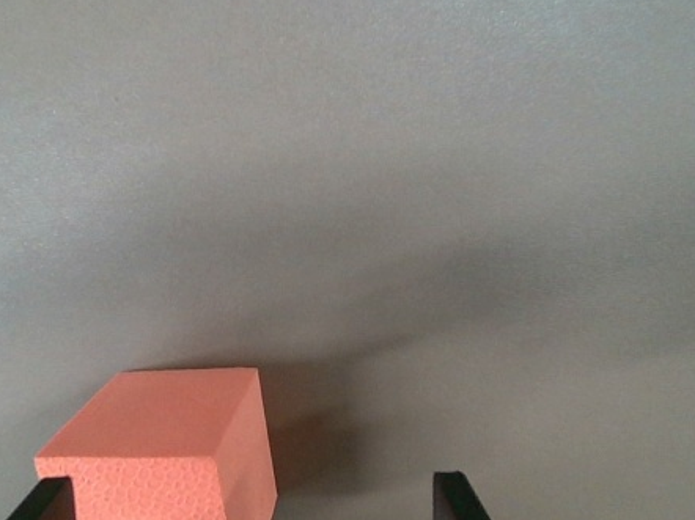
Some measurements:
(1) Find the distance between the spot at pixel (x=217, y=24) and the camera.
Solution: approx. 20.2 centimeters
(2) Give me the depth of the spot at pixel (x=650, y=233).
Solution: approx. 21.2 centimeters
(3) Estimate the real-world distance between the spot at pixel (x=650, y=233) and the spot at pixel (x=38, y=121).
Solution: approx. 21.9 centimeters
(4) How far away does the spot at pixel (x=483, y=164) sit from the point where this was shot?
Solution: approx. 20.9 centimeters
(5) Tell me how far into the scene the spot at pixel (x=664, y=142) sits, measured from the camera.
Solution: approx. 20.4 centimeters
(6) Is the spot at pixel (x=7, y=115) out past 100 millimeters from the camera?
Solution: yep
